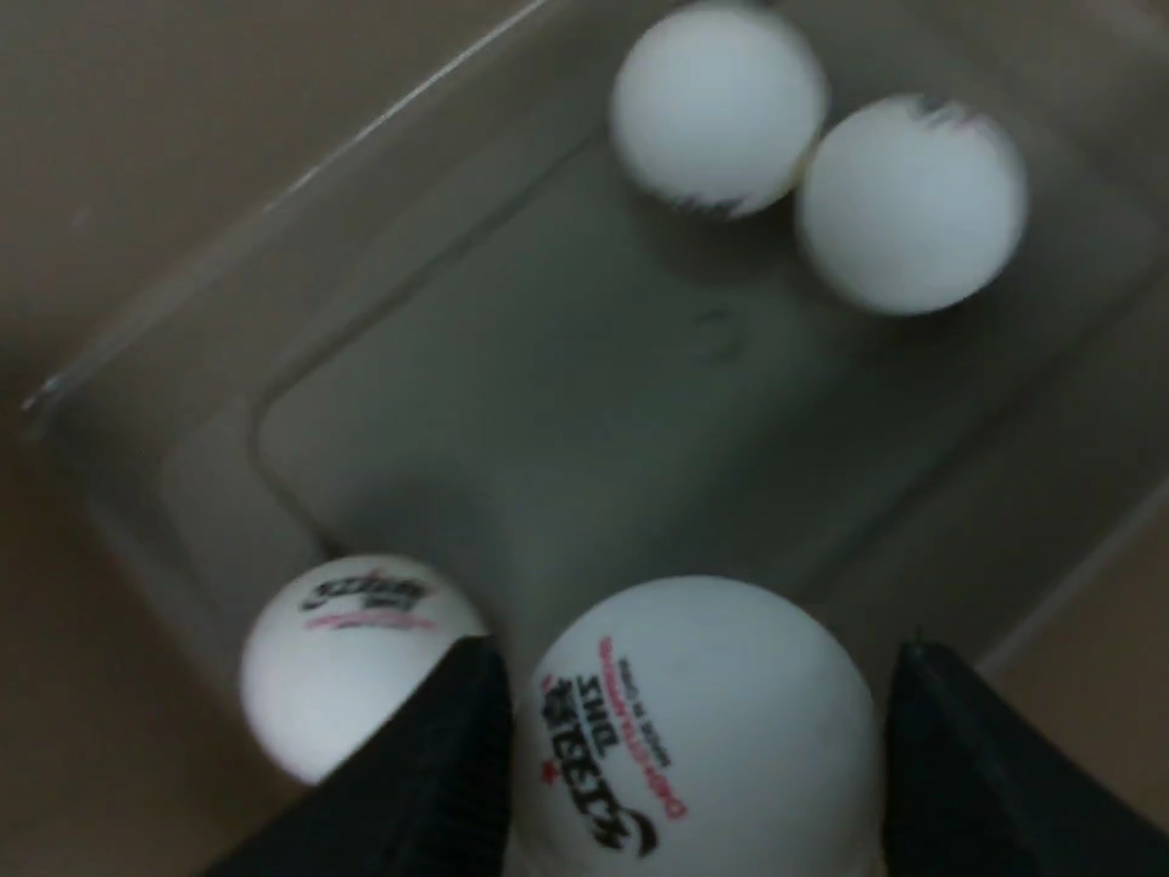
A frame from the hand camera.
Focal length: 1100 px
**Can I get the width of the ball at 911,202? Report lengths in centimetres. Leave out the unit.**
4.1

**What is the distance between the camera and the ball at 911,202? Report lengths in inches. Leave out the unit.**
7.8

